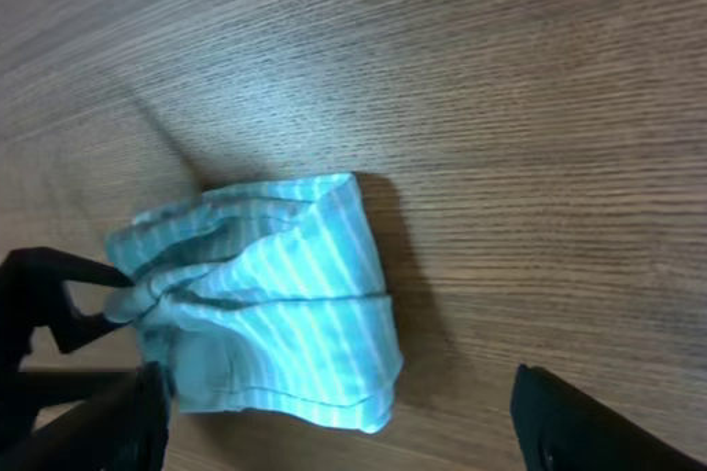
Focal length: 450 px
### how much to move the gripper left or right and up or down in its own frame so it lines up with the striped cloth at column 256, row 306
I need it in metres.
0.045 m to the left; 0.051 m down

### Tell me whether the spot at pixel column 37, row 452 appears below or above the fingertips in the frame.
below

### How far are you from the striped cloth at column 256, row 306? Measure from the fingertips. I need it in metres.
about 0.121 m

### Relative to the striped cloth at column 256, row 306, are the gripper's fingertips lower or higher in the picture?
lower

